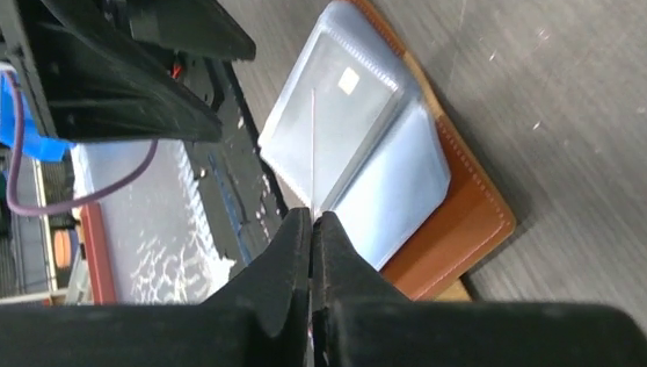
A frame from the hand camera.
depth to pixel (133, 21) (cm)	29
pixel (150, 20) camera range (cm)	28
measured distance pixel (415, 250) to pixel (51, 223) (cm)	398
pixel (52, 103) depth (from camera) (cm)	22
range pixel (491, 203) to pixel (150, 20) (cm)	21
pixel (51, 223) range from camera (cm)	364
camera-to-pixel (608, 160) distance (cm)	17
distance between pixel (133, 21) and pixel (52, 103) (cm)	9
